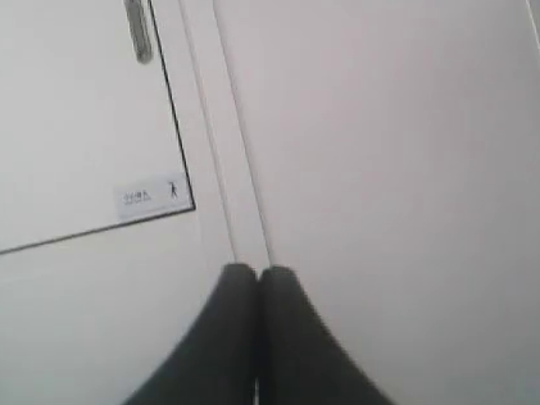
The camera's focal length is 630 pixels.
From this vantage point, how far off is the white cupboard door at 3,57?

123.1 centimeters

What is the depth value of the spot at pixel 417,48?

107.0 centimeters

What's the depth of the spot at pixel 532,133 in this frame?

107.2 centimeters

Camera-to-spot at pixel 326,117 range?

110.2 centimeters

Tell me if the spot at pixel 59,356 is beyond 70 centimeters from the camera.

Yes

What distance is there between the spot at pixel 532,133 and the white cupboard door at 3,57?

99.9 centimeters

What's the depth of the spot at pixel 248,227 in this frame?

113.4 centimeters

